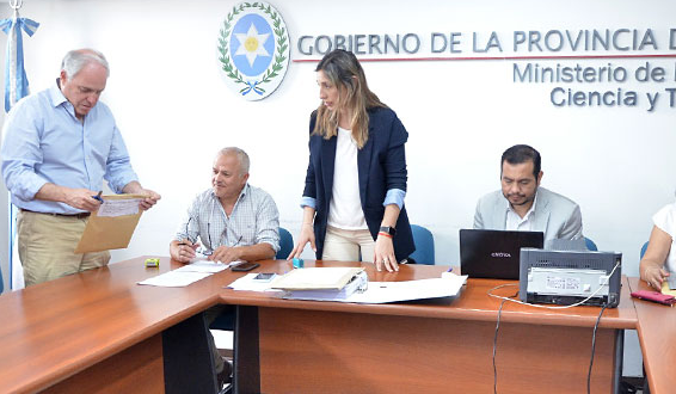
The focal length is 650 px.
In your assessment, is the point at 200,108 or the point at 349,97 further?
the point at 200,108

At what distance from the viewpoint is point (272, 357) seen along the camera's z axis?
2.61 metres

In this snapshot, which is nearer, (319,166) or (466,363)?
(466,363)

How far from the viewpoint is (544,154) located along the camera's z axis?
3.87 meters

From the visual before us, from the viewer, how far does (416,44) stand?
403 cm

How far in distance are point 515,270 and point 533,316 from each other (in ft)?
1.43

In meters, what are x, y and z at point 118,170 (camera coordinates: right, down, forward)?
(-1.08, -0.13, 3.28)

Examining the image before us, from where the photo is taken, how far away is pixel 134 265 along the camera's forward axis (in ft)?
9.95

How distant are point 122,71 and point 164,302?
2.88 meters

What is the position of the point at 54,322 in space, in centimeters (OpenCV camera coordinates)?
(-86, 38, 202)

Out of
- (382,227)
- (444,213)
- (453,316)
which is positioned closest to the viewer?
(453,316)

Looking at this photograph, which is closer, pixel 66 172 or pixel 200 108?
pixel 66 172

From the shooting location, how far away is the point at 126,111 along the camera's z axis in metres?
4.73

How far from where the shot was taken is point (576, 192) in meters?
3.84

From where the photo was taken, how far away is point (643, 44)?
3632 millimetres

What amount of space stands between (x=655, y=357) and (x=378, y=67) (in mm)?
2859

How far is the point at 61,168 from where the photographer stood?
299cm

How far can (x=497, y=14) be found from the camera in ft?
12.7

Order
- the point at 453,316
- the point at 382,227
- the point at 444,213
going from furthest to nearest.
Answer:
the point at 444,213
the point at 382,227
the point at 453,316

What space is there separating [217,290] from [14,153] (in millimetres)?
1129

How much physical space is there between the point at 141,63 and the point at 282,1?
1.14 metres

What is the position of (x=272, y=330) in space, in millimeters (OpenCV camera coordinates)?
(-258, 533, 2598)

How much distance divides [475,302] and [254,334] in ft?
3.02
